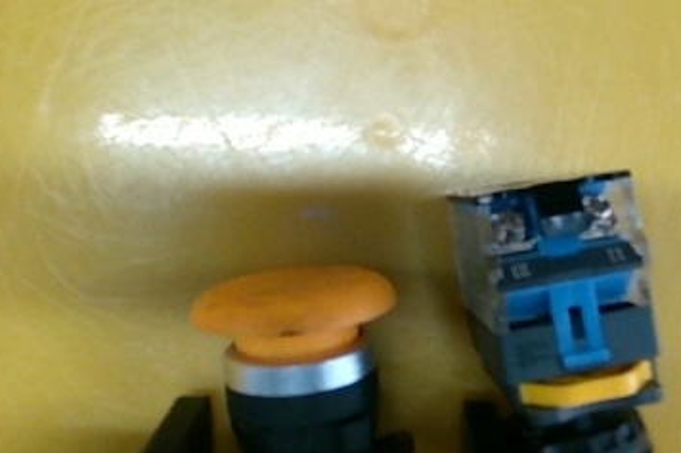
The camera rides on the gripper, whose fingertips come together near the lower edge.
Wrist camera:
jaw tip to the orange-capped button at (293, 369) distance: 4.1 centimetres
